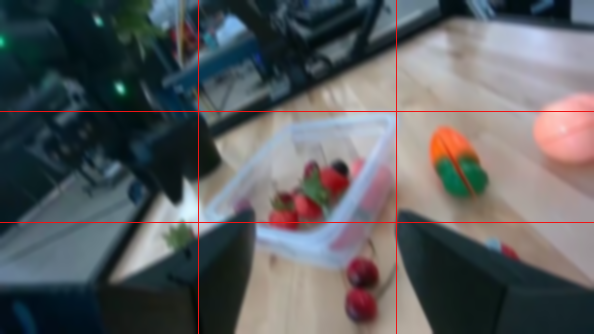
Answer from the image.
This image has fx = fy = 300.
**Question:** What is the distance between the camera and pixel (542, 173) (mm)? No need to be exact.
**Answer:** 243 mm

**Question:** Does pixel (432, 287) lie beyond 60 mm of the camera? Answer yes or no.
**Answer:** Yes

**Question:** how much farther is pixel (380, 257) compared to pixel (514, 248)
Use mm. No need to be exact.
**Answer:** 46 mm

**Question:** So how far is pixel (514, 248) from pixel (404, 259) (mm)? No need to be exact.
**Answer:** 161 mm

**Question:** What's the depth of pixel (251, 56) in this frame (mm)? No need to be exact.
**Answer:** 976 mm

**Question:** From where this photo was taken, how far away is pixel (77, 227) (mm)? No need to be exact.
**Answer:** 3019 mm

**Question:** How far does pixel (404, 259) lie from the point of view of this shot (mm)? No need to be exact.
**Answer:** 99 mm

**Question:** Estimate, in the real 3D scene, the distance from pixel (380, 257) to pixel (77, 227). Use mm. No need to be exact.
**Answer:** 3649 mm

